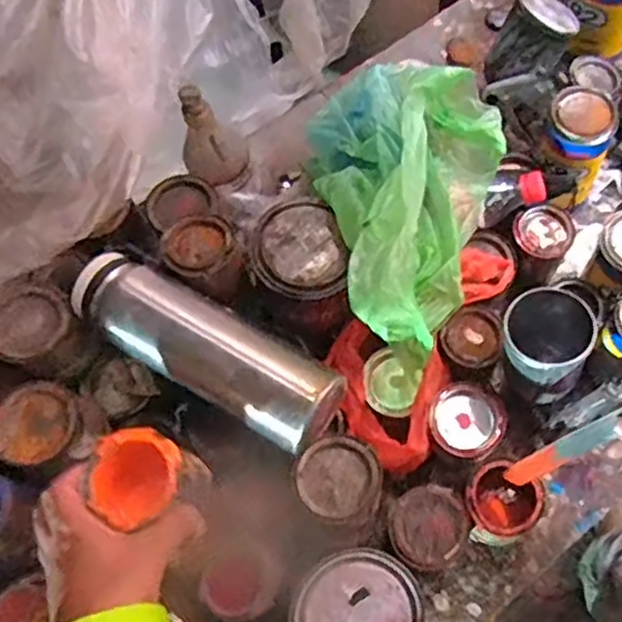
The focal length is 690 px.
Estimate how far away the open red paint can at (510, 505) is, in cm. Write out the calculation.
Edge pixels: (470, 480), (537, 521)
Actual size ≈ 7.5 cm
Size in the image = √((537 - 470)² + (521 - 480)²) = 79 px
Distance from the camera = focal length × actual size / size in the image = 690 × 7.5 / 79 = 65.5 cm
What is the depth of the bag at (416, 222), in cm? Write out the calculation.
Edge pixels: (406, 61), (406, 341)
Actual size ≈ 25.9 cm
Size in the image = 341 - 61 = 280 px
Distance from the camera = focal length × actual size / size in the image = 690 × 25.9 / 280 = 63.8 cm
